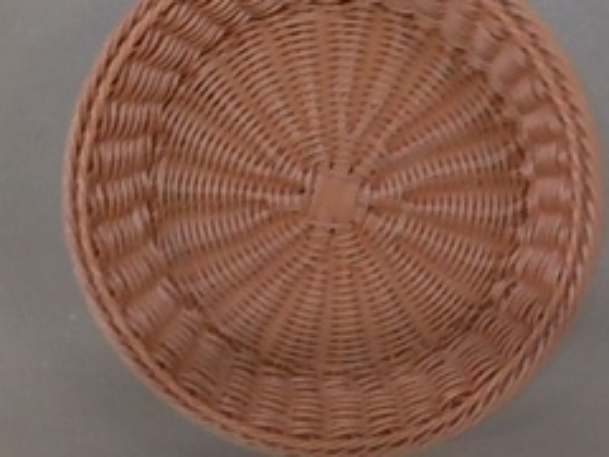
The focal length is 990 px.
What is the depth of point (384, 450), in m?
0.565
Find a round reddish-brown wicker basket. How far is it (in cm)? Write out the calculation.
Location: (331, 173)
Edges: (67, 189), (600, 189)
Span in the image = 600 - 67 = 533 px
Actual span: about 28.7 cm
Depth = focal length * actual span / span in the image = 990 * 28.7 / 533 = 53.3 cm
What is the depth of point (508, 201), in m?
0.574
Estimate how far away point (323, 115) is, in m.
0.562
